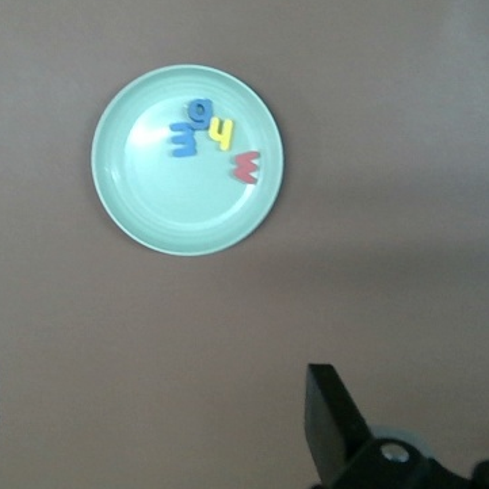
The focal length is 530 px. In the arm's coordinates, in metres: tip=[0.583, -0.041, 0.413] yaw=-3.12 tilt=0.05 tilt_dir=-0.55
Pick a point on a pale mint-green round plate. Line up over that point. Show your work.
Pale mint-green round plate: at (191, 205)
Going straight down, the gripper lands at: (194, 226)
Gap right in the picture ≈ -0.003 m
Gap up in the picture ≈ 0.022 m
Picture right, in the arm's axes = (cos(yaw), sin(yaw)) = (cos(-3.12), sin(-3.12)) = (-1.000, -0.022)
Picture up, in the arm's axes = (-sin(yaw), cos(yaw)) = (0.022, -1.000)
Move = gap right × picture right + gap up × picture up = -0.003 × (-1.000, -0.022) + 0.022 × (0.022, -1.000) = (0.003, -0.022) m
New position = tip + move = (0.583, -0.041) + (0.003, -0.022) = (0.586, -0.063) m
Distance to move = √(0.003² + (-0.022)²) = 0.022 m
Already lined up (within 0.02 m)? 0.022 ≥ 0.02, so no
